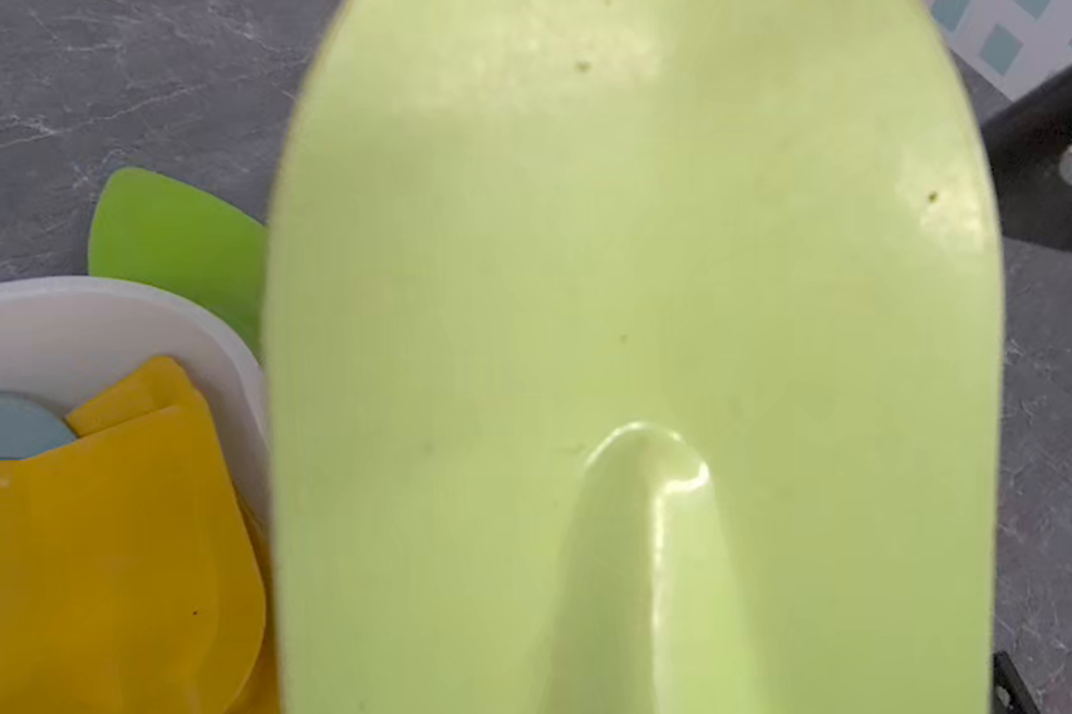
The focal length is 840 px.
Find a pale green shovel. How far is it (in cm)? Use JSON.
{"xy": [638, 272], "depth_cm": 7.8}
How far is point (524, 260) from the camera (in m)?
0.075
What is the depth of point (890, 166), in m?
0.078
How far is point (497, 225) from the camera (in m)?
0.075
